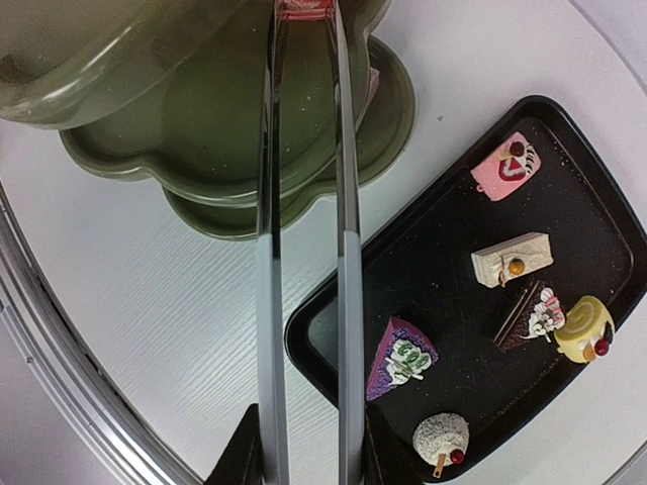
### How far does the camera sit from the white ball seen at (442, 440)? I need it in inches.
10.6 in

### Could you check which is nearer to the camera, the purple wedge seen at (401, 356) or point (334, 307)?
the purple wedge seen at (401, 356)

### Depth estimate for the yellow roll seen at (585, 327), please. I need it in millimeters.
241 mm

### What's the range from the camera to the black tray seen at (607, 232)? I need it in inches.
10.7 in

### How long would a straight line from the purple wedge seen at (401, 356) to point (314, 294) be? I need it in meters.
0.089 m

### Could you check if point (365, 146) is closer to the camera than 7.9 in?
no

